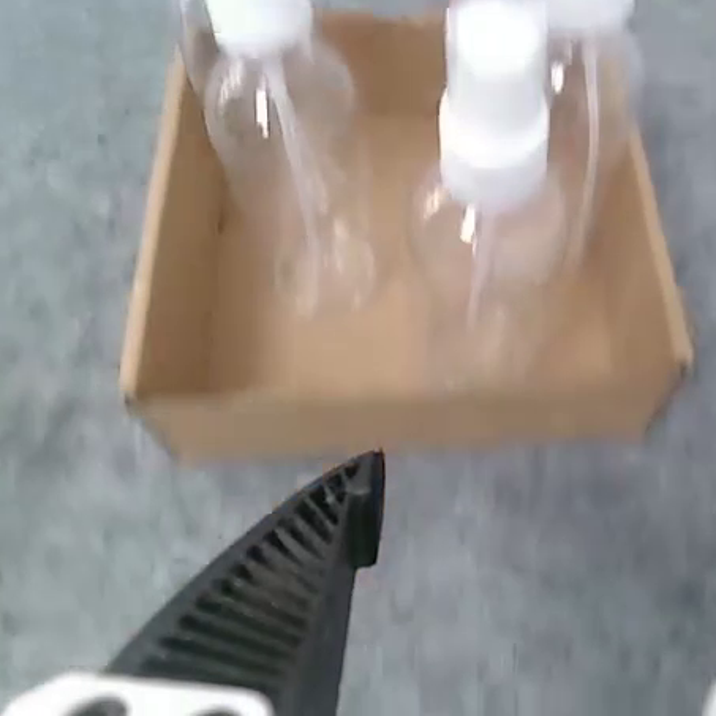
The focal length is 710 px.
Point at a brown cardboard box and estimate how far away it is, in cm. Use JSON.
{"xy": [229, 380], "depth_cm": 24.0}
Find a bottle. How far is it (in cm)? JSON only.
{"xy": [256, 124], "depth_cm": 18.3}
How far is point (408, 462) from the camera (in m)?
0.231
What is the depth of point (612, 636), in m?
0.207
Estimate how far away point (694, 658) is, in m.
0.204
